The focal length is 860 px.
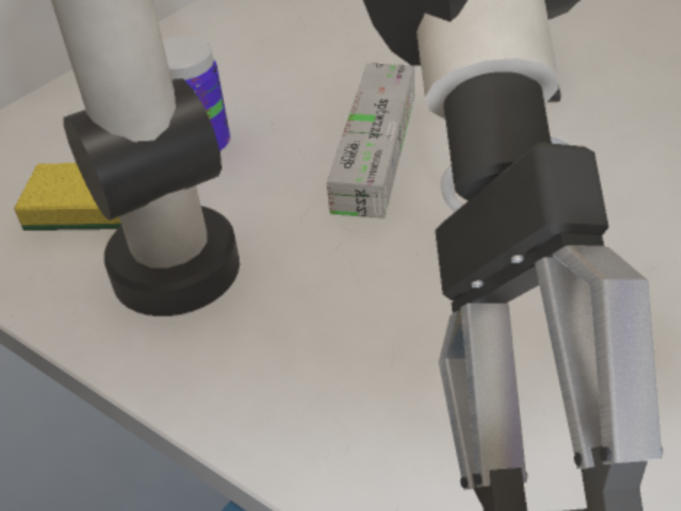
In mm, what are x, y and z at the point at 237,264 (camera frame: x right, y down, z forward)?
(-81, 7, 694)

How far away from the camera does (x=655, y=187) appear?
743mm

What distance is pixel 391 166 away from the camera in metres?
0.748

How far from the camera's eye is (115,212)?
59.9 centimetres

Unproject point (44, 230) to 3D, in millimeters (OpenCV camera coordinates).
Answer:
(-251, -22, 756)

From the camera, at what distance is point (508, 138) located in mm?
341

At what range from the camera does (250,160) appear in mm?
812

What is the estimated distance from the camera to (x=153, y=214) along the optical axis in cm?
62.6

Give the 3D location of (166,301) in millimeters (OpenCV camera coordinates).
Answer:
(-129, 34, 657)

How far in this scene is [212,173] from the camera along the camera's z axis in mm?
624

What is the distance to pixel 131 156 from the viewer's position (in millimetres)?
581

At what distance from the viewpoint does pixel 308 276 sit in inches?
27.34
